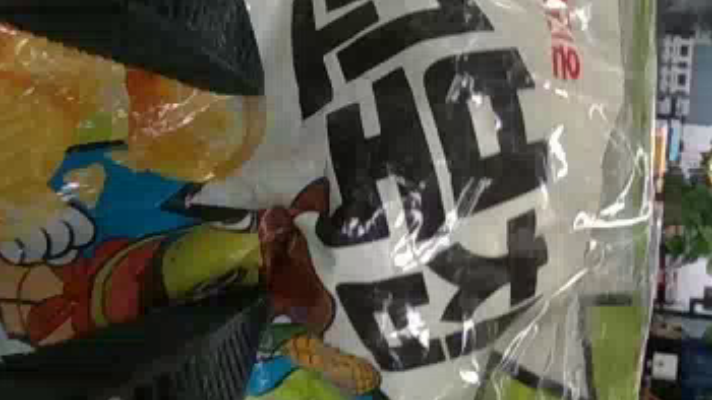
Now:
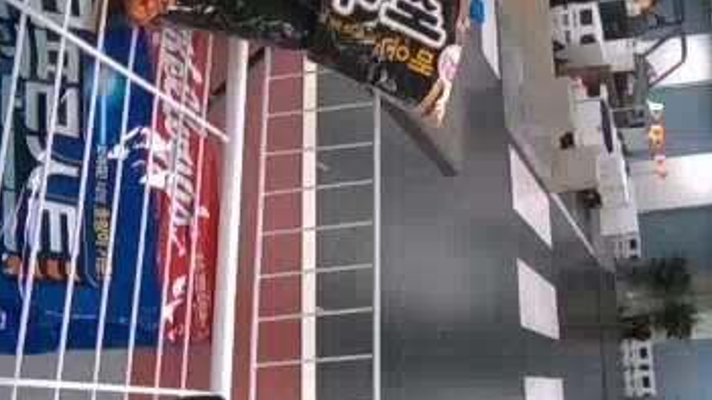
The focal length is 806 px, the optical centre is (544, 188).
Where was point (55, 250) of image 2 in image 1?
out of view
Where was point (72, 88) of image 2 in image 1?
out of view
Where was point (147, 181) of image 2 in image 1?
out of view
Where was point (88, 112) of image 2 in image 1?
out of view
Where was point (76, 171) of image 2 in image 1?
out of view
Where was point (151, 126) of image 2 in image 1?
out of view
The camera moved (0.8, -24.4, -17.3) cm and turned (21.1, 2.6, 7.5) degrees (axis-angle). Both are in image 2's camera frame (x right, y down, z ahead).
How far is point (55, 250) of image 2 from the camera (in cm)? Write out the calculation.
In image 1: out of view, so can't triangulate
Depth by eye ≈ 42.4 cm
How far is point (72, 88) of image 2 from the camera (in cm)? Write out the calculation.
In image 1: out of view, so can't triangulate
Depth by eye ≈ 43.5 cm
